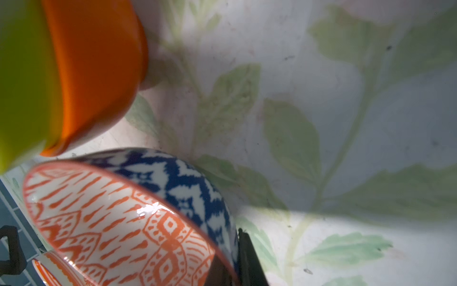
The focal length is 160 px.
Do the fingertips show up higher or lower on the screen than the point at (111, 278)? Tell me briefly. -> In the picture, the fingertips appear higher than the point at (111, 278).
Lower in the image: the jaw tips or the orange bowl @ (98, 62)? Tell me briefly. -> The jaw tips are lower in the image.
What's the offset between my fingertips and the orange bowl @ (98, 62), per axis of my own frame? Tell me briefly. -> You'd move 5 centimetres left, 9 centimetres up and 1 centimetre forward.
